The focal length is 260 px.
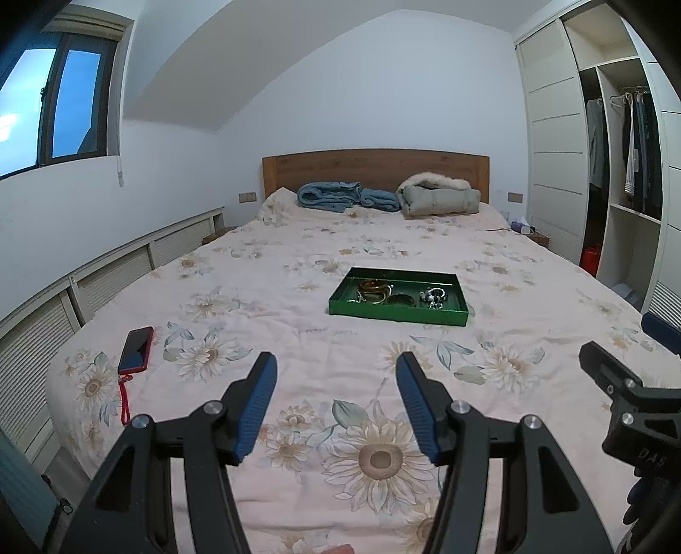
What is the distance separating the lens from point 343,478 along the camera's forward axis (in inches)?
9.42

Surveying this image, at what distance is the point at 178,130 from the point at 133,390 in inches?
72.45

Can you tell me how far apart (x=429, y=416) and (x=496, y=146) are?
240.8cm

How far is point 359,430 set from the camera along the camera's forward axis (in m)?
0.301

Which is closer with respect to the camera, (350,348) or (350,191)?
(350,348)

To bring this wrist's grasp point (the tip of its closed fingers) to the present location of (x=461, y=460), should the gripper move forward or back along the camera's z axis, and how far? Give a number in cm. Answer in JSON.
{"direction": "back", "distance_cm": 7.7}

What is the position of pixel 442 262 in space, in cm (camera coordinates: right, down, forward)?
(36.0, -8.5, 84.3)

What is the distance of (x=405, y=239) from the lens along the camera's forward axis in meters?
1.120

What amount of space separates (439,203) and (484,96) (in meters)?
1.255

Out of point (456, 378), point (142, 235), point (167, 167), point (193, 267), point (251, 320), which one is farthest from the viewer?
point (167, 167)

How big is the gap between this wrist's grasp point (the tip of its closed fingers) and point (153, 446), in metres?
0.096

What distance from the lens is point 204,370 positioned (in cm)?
41.2

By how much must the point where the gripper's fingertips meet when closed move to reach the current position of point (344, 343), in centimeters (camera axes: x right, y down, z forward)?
(1.3, 6.8, 34.2)

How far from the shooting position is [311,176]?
6.384 feet

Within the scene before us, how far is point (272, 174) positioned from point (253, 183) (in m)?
0.223

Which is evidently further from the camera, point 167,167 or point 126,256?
point 167,167

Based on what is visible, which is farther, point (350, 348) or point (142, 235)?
point (142, 235)

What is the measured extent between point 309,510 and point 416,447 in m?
0.146

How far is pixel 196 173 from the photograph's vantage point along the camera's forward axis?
170.4 cm

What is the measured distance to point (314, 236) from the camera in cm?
125.8

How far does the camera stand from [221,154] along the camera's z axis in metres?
1.968

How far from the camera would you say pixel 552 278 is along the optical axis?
67.4cm

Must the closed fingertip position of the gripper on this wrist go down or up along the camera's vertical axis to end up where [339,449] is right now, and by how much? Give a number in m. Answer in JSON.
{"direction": "down", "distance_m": 0.161}

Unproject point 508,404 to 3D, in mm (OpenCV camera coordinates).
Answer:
(252, 172, 296)

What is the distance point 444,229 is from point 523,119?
5.261ft

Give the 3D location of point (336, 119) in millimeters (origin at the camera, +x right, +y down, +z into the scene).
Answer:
(-9, -1330, 1781)

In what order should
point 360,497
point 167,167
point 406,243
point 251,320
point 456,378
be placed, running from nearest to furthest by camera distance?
1. point 360,497
2. point 456,378
3. point 251,320
4. point 406,243
5. point 167,167
